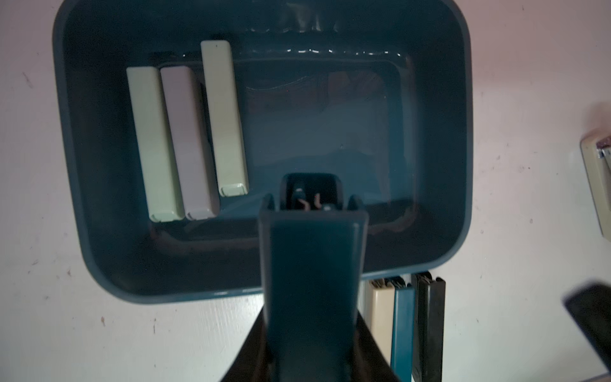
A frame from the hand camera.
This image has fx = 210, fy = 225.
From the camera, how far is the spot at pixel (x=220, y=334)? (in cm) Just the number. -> 25.9
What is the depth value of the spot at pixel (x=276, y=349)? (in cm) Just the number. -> 6.6
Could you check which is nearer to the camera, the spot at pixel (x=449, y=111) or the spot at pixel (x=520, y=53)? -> spot at pixel (x=449, y=111)
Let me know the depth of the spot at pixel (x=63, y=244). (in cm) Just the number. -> 23.1
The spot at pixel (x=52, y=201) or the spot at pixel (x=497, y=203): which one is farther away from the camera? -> spot at pixel (x=497, y=203)
